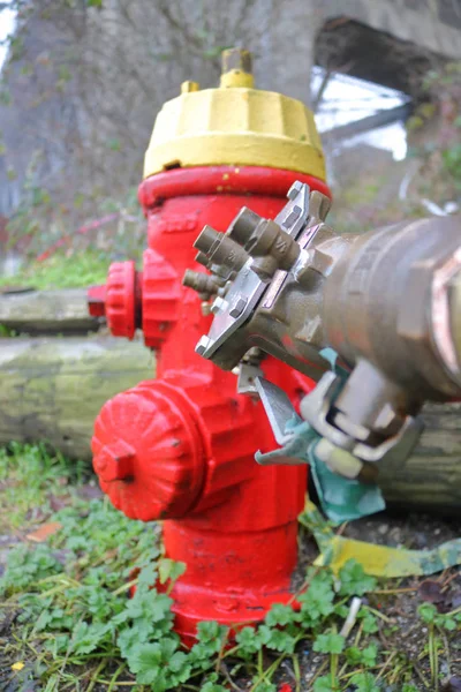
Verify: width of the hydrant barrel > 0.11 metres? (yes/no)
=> Yes.
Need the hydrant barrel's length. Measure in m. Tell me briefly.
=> Looks like 0.78 metres.
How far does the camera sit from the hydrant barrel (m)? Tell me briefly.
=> Around 1.21 metres.
